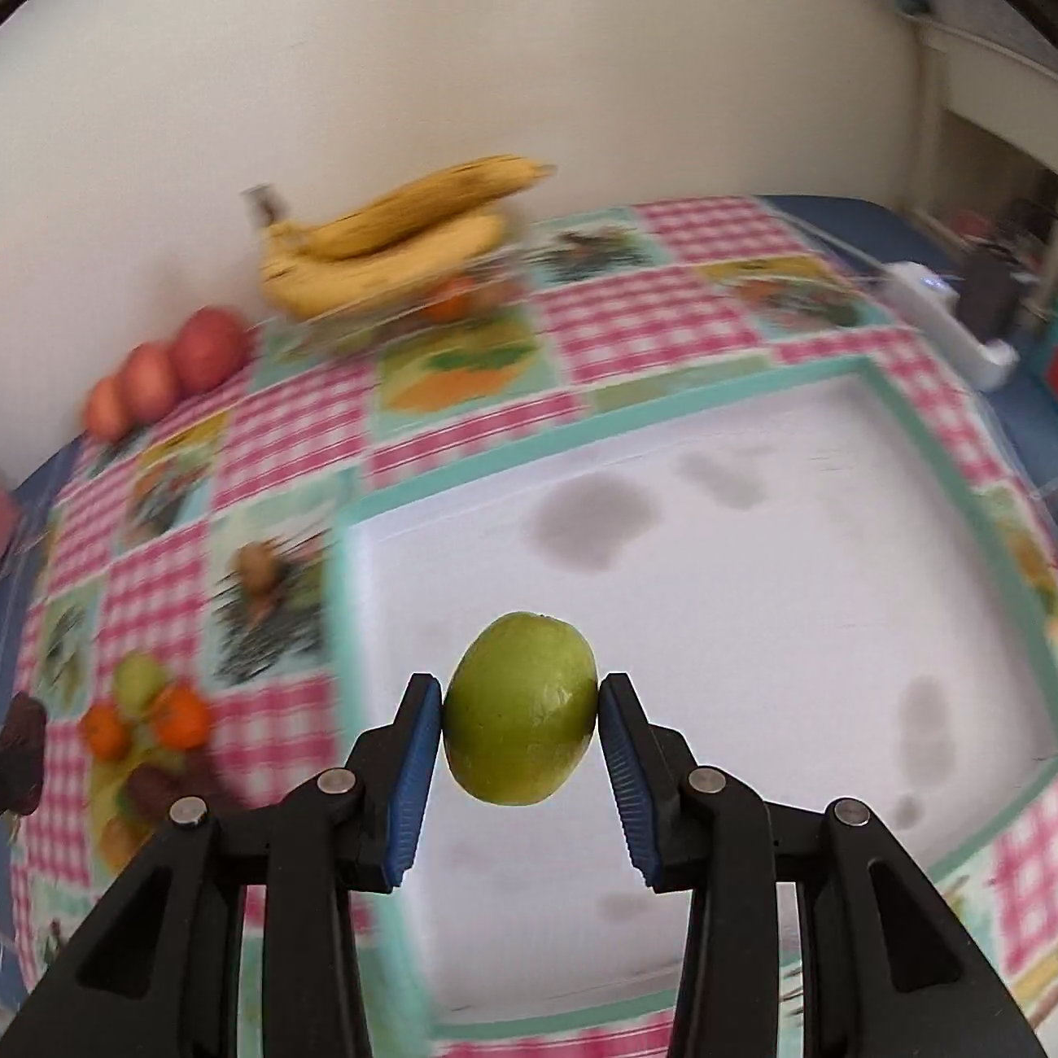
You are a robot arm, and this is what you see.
What depth direction, closer to the camera or farther from it, takes the green fruit seen at (522, 709) to the white tray seen at (762, 522)? -> farther
Is the green fruit seen at (522, 709) too wide to be grasped by fingers that can open only to 6.7 cm? Return a boolean. -> false
If the robot picked up the green fruit seen at (522, 709), would it need to carry it left or right to reach the white tray seen at (762, 522)? -> right
Image question: is the green fruit seen at (522, 709) up or down from the white tray seen at (762, 522)? -> down
